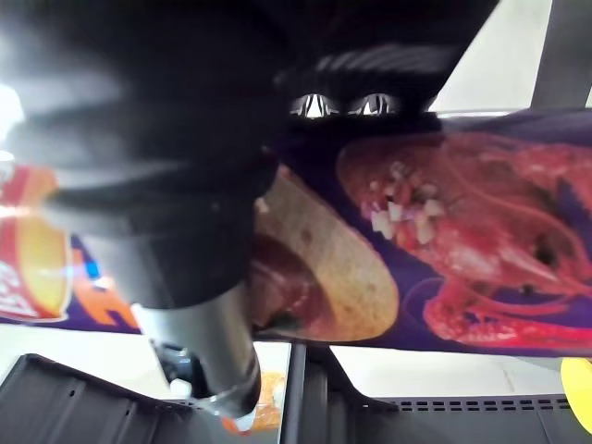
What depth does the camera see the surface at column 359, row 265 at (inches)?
3.1 inches
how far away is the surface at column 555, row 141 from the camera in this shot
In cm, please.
6.8 centimeters
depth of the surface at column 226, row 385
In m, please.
0.079 meters
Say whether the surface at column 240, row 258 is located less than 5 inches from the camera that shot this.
yep
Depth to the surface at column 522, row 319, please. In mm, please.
76 millimeters
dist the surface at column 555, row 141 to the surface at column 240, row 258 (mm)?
83 millimeters
